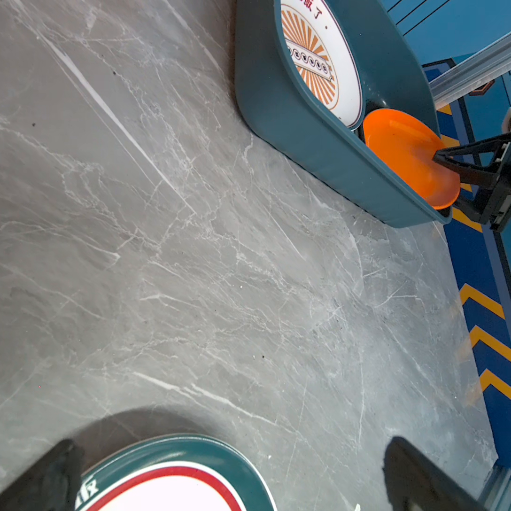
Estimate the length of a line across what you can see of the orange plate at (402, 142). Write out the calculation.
Actual span ≈ 15.6 cm
Edge pixels: (371, 112), (459, 194)
Span in pixels = √((459 − 371)² + (194 − 112)²) = 120 px
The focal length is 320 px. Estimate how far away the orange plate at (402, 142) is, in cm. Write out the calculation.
Depth = focal length × actual span / span in pixels = 320 × 15.6 / 120 = 41.6 cm
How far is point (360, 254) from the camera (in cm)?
39.1
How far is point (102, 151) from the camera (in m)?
0.200
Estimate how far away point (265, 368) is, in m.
0.253
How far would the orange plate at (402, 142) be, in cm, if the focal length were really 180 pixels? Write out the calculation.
Depth = focal length × actual span / span in pixels = 180 × 15.6 / 120 = 23.4 cm
